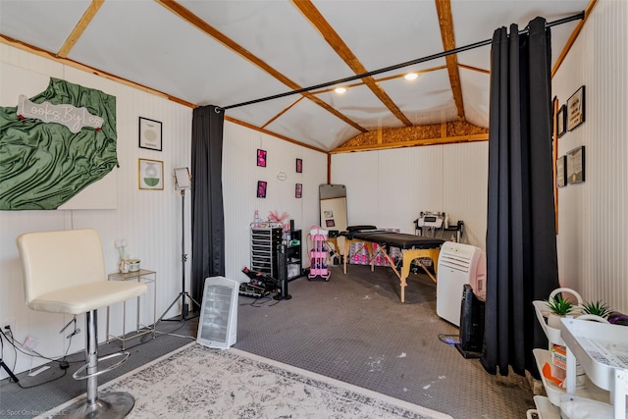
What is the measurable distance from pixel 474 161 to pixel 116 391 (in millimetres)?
5687

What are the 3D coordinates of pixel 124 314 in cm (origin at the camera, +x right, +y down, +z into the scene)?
(-185, 102, 291)

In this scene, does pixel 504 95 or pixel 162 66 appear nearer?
pixel 504 95

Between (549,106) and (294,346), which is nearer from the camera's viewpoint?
(549,106)

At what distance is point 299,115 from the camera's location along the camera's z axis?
4.84 m

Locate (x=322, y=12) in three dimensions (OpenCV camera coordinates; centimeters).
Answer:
(7, -157, 237)

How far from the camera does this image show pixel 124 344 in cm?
269

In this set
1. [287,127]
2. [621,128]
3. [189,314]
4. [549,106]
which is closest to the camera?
[621,128]

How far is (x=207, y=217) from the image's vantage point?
3527 millimetres

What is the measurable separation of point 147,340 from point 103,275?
106cm

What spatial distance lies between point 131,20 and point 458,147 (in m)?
5.11

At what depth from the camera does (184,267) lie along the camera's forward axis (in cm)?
350

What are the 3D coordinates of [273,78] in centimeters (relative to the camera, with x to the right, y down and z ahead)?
(-47, -152, 348)

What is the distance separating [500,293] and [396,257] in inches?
149

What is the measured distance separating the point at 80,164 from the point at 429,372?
339 centimetres

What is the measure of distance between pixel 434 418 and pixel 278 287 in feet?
8.76

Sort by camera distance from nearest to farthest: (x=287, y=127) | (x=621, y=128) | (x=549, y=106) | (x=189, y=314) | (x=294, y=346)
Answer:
(x=621, y=128)
(x=549, y=106)
(x=294, y=346)
(x=189, y=314)
(x=287, y=127)

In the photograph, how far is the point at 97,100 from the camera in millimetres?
2754

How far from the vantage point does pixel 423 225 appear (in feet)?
17.6

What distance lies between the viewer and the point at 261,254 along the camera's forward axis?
4648mm

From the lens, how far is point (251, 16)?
7.82 ft

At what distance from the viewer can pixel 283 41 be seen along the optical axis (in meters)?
2.76

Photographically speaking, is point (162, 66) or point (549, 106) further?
point (162, 66)
